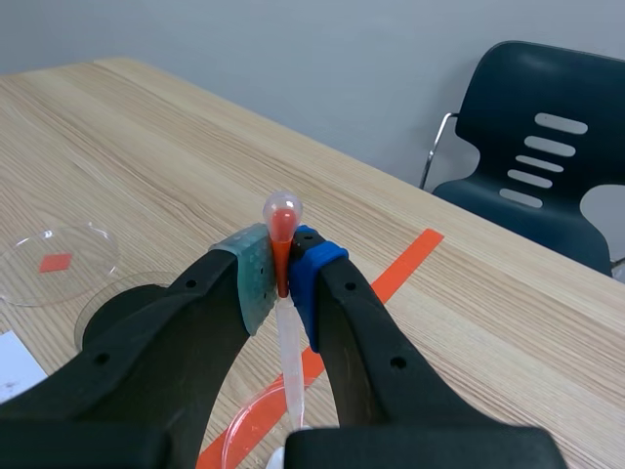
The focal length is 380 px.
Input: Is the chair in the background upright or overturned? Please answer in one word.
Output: Upright
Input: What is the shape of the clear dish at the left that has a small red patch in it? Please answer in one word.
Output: Round
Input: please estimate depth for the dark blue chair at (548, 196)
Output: Roughly 89.7 centimetres from the viewpoint.
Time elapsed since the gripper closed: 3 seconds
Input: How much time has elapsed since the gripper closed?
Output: 3 seconds
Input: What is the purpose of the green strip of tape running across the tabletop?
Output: The strip running across the tabletop is orange-red, not green.
